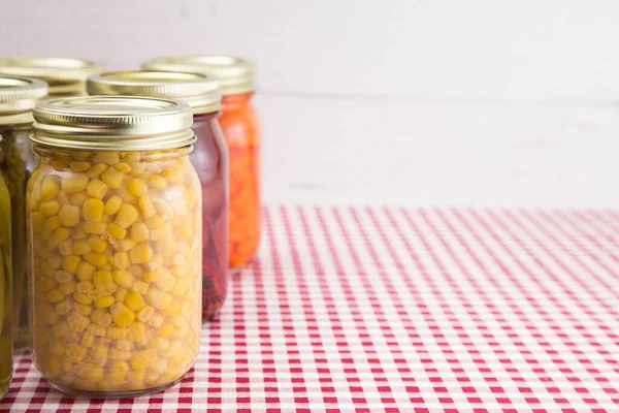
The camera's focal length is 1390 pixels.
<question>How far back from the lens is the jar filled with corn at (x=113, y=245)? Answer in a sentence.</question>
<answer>Seen from the camera, the jar filled with corn at (x=113, y=245) lies at a depth of 0.641 metres.</answer>
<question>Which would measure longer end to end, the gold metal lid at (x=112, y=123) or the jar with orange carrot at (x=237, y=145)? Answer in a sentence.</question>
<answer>Regardless of how they appear in the image, the bigger of the gold metal lid at (x=112, y=123) and the jar with orange carrot at (x=237, y=145) is the jar with orange carrot.</answer>
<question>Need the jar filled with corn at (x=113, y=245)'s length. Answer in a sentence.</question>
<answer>The object referred to as the jar filled with corn at (x=113, y=245) is roughly 0.140 metres long.</answer>
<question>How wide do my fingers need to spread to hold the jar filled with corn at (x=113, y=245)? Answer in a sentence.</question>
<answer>A gripper closing on the jar filled with corn at (x=113, y=245) needs an opening of about 0.080 metres.</answer>
